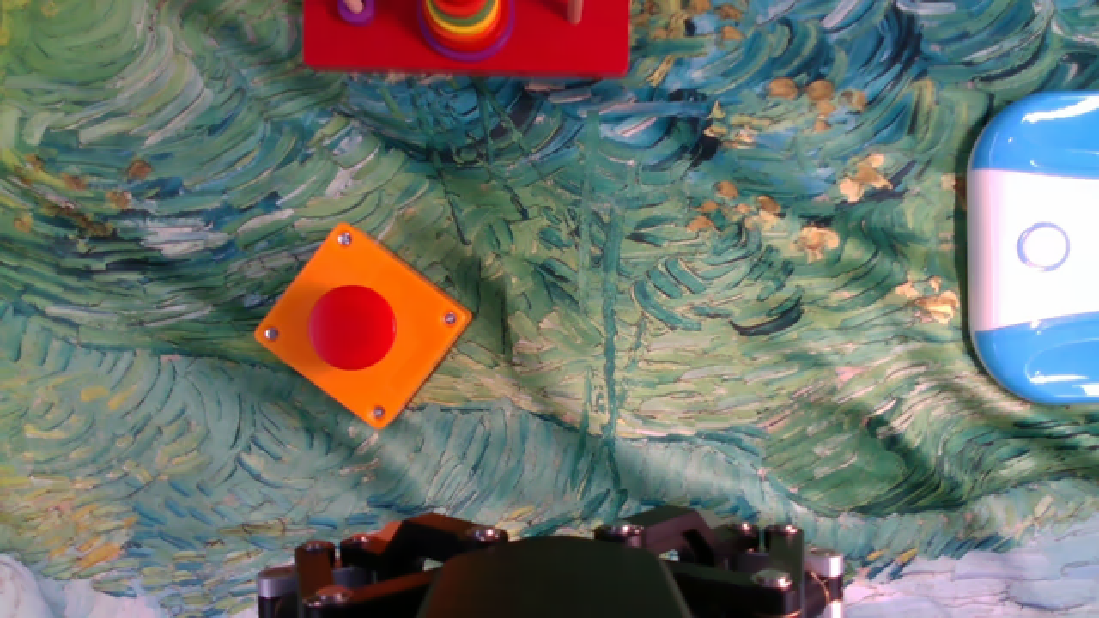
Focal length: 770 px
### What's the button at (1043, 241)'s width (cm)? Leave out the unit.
2.5

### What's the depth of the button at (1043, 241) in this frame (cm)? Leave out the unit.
42.0

